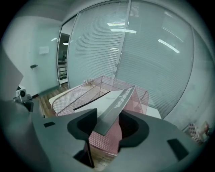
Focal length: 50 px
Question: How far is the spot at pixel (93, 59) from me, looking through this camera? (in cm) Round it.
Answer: 66 centimetres

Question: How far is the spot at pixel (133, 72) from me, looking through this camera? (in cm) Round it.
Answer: 54 centimetres

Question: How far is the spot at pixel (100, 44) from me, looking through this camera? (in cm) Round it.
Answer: 56 centimetres

